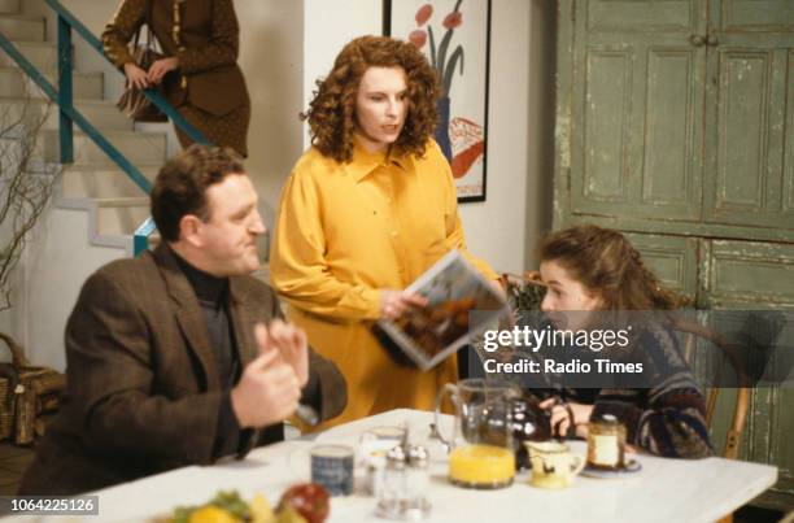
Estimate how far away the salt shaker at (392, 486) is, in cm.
205.7
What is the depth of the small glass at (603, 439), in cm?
232.2
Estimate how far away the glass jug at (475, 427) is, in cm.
229.5
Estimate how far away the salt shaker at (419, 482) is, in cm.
207.0
